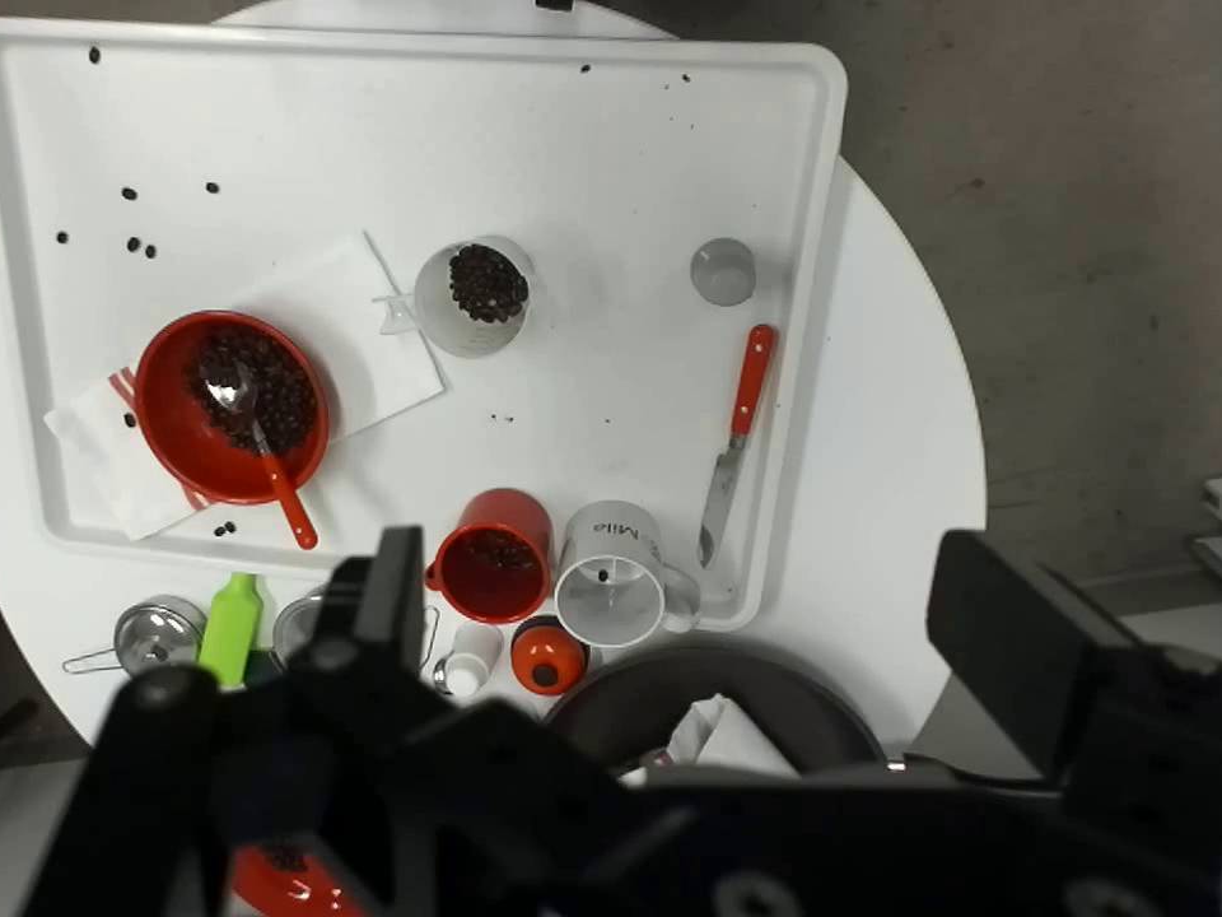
> How far into the scene is the grey mug at pixel (612, 591), counting from the camera? Use centimetres.
78.1
> Distance of the red-handled spoon at pixel (283, 490) from the lens? Use centimetres.
75.9
> I'm wondering how far the small grey cup at pixel (723, 273) is from the white tray at pixel (651, 192). Use centimetres.
8.0
> I need the actual distance from the grey mug at pixel (612, 591) to the knife at pixel (737, 422), not the on-screen one. Use centimetres.
17.4
